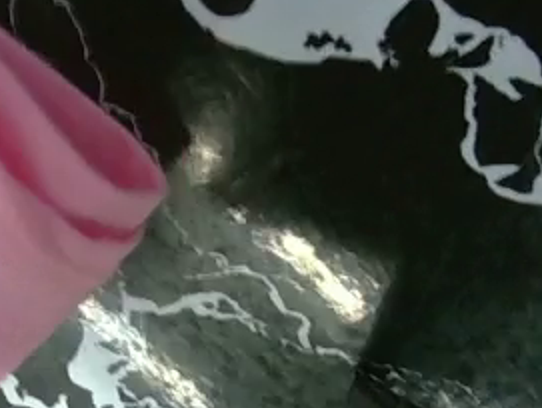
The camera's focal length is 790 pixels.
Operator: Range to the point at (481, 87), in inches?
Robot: 4.7 in
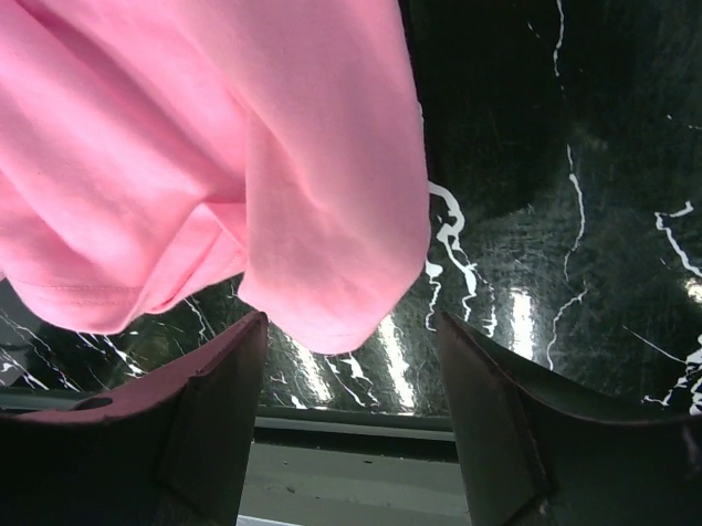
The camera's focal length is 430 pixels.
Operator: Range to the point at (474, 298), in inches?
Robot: 7.2 in
